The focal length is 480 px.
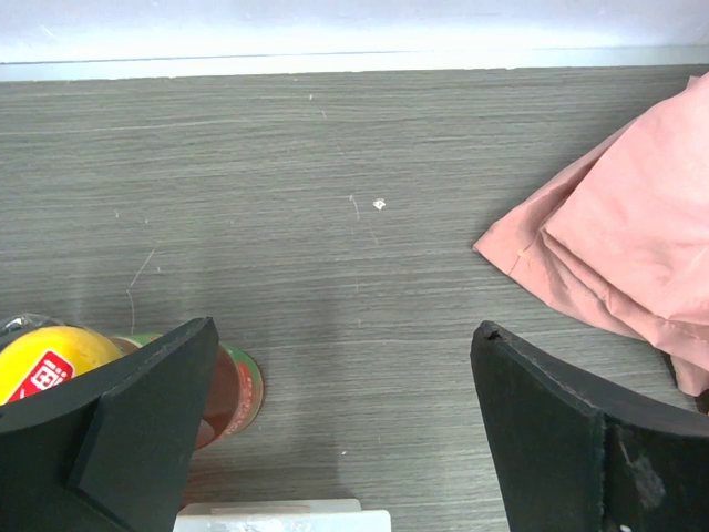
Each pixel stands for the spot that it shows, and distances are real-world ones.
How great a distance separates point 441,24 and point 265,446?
0.317 m

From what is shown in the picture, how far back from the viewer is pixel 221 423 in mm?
205

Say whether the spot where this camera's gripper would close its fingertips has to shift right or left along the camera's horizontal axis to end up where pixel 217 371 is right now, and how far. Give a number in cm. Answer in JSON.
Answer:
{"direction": "left", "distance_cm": 5.1}

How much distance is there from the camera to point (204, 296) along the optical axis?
0.311 metres

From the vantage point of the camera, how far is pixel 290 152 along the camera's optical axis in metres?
0.339

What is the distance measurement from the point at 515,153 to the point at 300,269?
174mm

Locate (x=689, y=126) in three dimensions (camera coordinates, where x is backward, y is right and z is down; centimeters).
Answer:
(-28.1, 19.6, -8.1)

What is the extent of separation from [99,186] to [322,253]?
16.2 centimetres

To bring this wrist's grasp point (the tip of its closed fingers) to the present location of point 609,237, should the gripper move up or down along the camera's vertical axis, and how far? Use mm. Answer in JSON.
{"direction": "up", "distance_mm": 36}

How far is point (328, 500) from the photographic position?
0.280 meters

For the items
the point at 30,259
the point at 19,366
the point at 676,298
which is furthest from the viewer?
the point at 30,259

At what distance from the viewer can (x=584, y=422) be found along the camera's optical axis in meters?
0.078

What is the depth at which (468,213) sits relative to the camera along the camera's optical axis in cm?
33.2

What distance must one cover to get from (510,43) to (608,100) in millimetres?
85

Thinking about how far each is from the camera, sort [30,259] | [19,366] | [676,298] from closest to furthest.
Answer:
[19,366] < [676,298] < [30,259]

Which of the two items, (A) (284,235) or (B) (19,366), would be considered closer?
(B) (19,366)

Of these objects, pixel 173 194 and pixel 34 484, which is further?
pixel 173 194

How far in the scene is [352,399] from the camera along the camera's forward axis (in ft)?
0.977

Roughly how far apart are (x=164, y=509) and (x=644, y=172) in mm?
298

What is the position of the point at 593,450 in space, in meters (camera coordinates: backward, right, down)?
(-0.076, 0.038, 0.029)

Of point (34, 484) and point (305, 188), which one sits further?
point (305, 188)

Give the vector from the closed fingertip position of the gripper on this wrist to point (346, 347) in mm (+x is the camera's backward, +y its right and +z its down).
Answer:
(-157, -1, 32)

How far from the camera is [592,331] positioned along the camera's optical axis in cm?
31.3

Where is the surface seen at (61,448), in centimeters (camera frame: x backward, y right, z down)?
(-7.1, -4.4, 2.7)

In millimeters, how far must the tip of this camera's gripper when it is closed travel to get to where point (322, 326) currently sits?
162

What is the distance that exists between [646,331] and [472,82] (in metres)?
0.209

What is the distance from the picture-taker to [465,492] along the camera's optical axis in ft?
0.939
